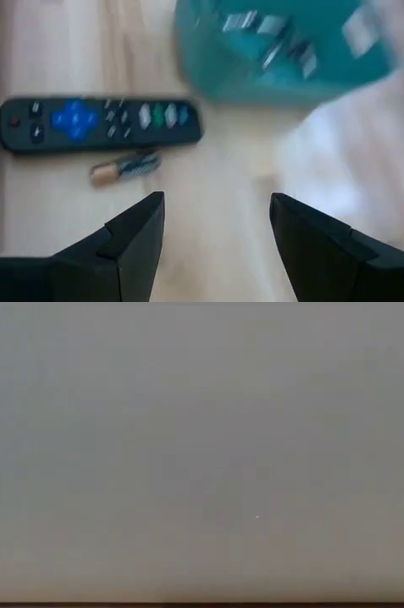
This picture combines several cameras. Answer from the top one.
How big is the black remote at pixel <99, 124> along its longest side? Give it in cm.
I make the black remote at pixel <99, 124> about 13.9 cm.
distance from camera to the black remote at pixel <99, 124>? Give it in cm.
It's 19.2 cm away.
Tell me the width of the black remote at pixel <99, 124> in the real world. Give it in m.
Around 0.039 m, I'd say.
